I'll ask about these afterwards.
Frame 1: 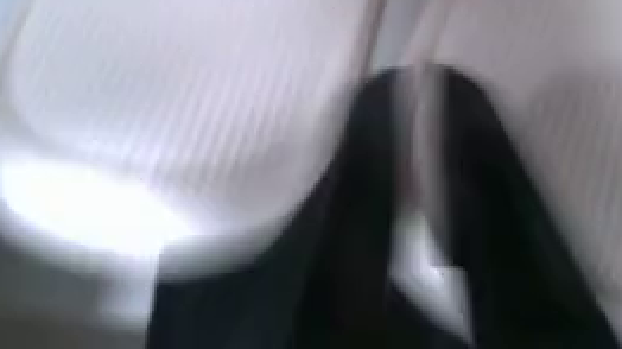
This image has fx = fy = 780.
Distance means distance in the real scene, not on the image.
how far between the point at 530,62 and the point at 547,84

0.5 centimeters

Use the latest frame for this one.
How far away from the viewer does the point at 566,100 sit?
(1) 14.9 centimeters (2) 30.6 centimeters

1

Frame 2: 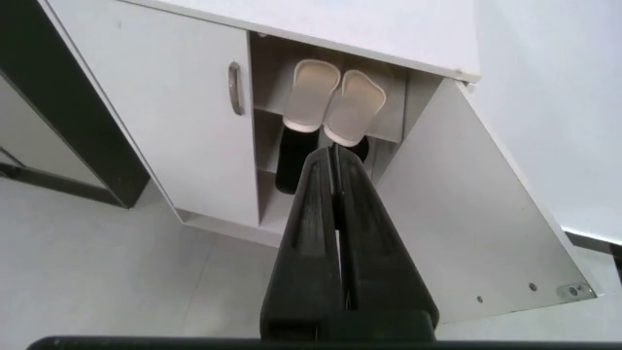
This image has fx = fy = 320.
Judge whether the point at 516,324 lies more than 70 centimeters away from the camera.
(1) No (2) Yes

2

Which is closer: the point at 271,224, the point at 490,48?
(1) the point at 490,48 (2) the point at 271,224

1

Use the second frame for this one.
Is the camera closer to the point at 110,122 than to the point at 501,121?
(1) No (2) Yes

1

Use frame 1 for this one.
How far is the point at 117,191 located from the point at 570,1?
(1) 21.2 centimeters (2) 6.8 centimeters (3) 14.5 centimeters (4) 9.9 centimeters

4

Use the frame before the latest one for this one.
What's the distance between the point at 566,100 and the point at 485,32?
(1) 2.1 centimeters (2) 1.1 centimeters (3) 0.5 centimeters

1

